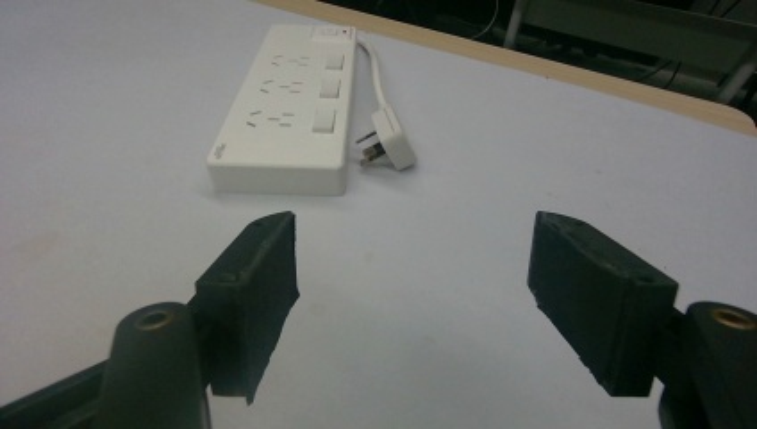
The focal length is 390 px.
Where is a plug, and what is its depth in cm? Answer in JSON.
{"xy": [393, 147], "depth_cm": 25.7}
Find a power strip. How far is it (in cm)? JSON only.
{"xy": [279, 147], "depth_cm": 25.2}
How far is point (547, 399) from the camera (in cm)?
17.4
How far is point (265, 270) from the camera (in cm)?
7.9
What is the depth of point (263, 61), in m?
0.331
